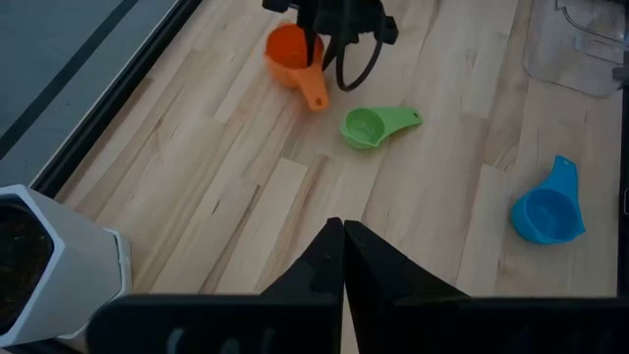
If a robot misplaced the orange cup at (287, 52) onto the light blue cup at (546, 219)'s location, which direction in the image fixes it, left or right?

left

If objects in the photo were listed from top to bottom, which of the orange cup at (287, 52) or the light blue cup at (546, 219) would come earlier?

the orange cup

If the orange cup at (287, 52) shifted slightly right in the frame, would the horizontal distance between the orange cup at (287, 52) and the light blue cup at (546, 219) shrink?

yes

